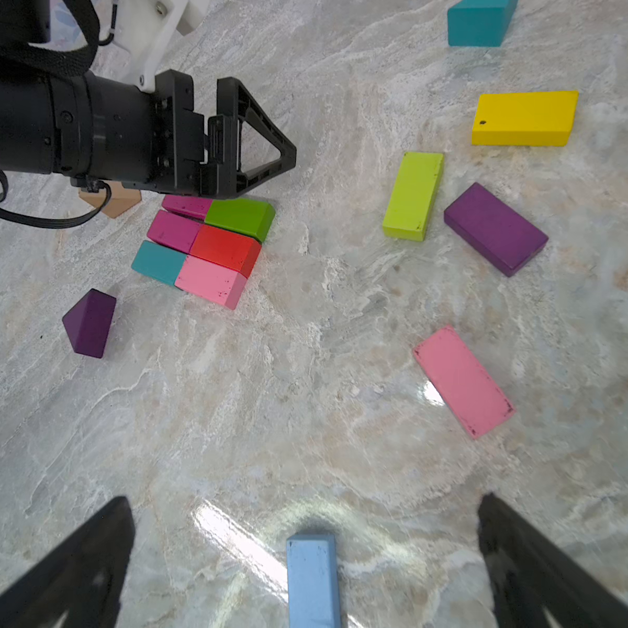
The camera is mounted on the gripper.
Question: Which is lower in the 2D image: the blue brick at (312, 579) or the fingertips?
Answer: The blue brick at (312, 579) is lower in the 2D image.

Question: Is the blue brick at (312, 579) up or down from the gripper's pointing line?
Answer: It's down.

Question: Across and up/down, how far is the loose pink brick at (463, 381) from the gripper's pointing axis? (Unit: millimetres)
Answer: Shift 91 mm right and 41 mm down.

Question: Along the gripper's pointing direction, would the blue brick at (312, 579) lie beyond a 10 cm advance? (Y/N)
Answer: N

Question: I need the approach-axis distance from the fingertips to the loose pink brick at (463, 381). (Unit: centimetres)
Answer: Estimated 11.1 cm.

